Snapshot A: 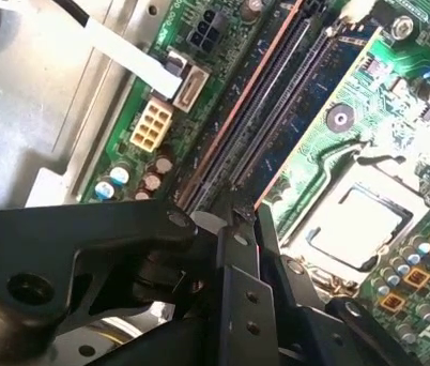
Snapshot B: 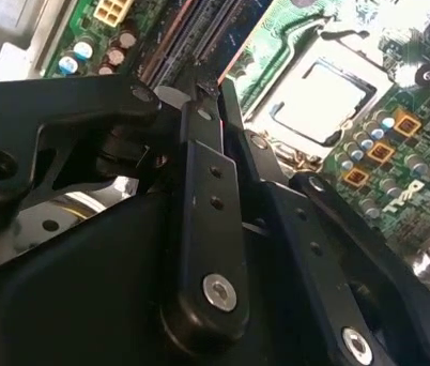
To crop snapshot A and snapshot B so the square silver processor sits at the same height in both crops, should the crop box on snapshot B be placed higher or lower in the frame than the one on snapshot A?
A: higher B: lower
A
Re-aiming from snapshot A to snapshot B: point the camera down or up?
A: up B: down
B
